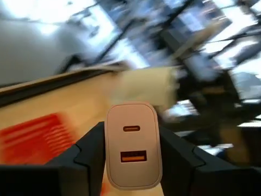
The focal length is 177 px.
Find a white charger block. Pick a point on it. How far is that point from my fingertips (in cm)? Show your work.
Where the fingertips would meet: pixel (128, 130), depth ≈ 11.0 cm
White charger block: pixel (133, 144), depth ≈ 8.4 cm
Forward = object depth - fingertip depth = 8.4 - 11.0 = -2.6 cm
Right of the fingertips ≈ 0.0 cm
Down from the fingertips ≈ 0.2 cm
Total distance = sqrt(forward^2 + right^2 + down^2) = sqrt((-2.6)^2 + 0.0^2 + 0.2^2) = 2.6 cm
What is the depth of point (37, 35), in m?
1.862
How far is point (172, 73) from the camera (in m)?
0.436
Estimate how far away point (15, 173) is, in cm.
3.5
